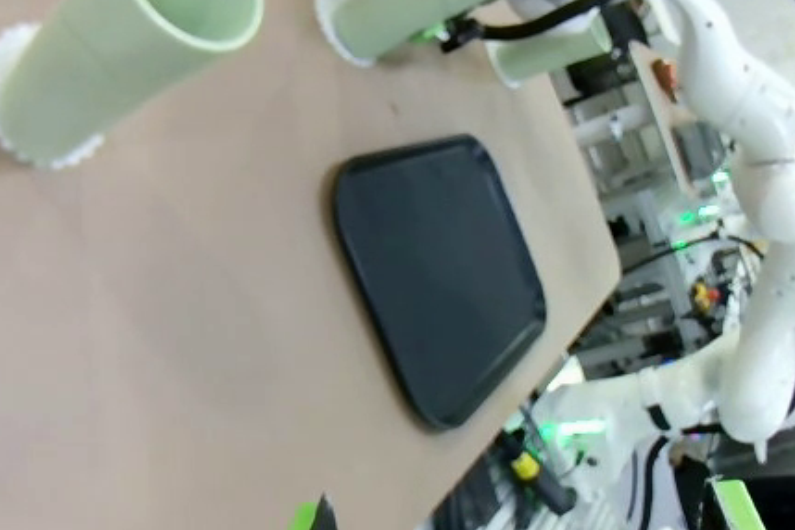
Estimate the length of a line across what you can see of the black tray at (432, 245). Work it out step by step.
Physical size: about 26.2 cm
Edge pixels: (397, 150), (491, 390)
Size in the image = sqrt((491 - 397)^2 + (390 - 150)^2) = 258 px
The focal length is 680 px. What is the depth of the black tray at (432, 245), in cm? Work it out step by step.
Distance = focal length * physical size / size in the image = 680 * 26.2 / 258 = 69.1 cm
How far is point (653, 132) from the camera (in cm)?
273.1
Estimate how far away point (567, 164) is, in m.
1.142
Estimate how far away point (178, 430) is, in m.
0.378
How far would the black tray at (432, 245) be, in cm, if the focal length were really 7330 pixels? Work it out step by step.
Distance = focal length * physical size / size in the image = 7330 * 26.2 / 258 = 744.4 cm
